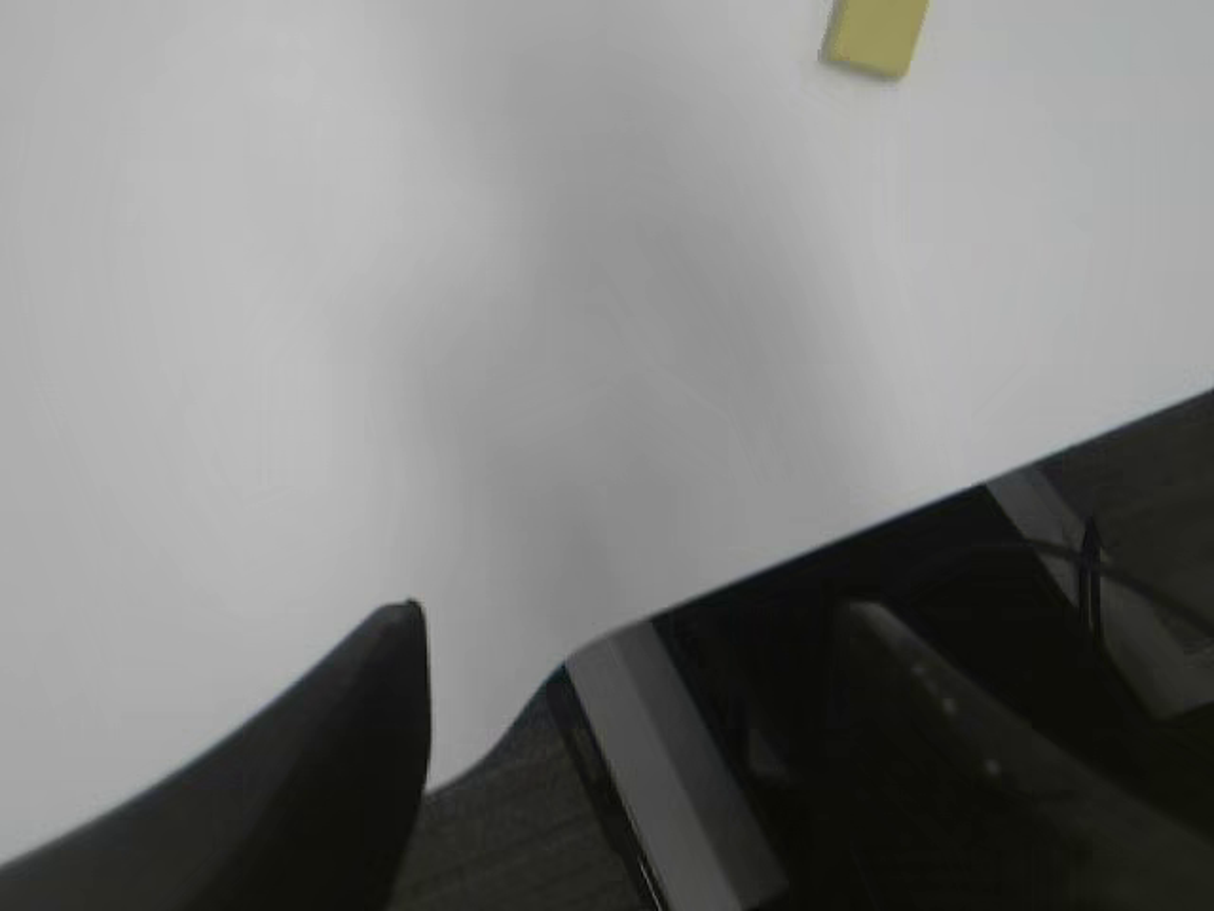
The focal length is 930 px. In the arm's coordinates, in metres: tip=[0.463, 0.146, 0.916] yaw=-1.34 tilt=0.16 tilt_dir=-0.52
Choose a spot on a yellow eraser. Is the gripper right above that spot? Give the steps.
Yellow eraser: pixel (875, 33)
Going straight down, the gripper lands at: (561, 413)
Error right in the picture ≈ 0.078 m
Error up in the picture ≈ 0.098 m
Picture right, in the arm's axes = (cos(yaw), sin(yaw)) = (cos(-1.34), sin(-1.34)) = (0.229, -0.973)
Picture up, in the arm's axes = (-sin(yaw), cos(yaw)) = (0.973, 0.229)
Move = error right * picture right + error up * picture up = 0.078 * (0.229, -0.973) + 0.098 * (0.973, 0.229) = (0.113, -0.053) m
Goal = tip + move = (0.463, 0.146) + (0.113, -0.053) = (0.576, 0.093) m
Length of the move = sqrt(0.113^2 + (-0.053)^2) = 0.125 m
Lined up (within 0.02 m)? 0.125 >= 0.02, so no
